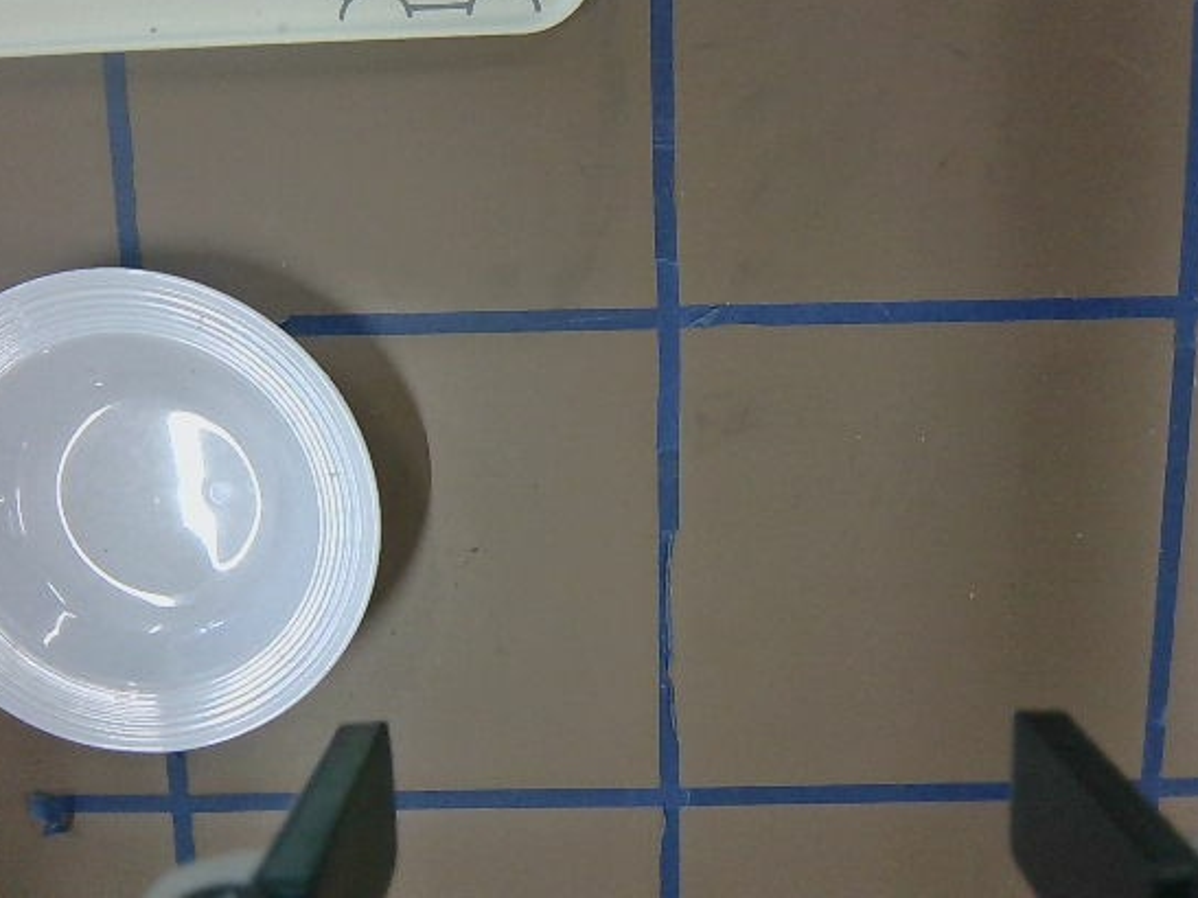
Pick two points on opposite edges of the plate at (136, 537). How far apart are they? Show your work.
True size ~ 22.3 cm
Edges: (147, 272), (147, 752)
Size in the image = 752 - 272 = 480 px
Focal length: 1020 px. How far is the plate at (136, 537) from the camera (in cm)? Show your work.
Depth = focal length * true size / size in the image = 1020 * 22.3 / 480 = 47.4 cm
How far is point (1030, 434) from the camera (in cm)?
47.7
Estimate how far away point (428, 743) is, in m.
0.506
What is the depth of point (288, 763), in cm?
50.9
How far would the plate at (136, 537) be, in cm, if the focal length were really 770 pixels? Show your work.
Depth = focal length * true size / size in the image = 770 * 22.3 / 480 = 35.8 cm
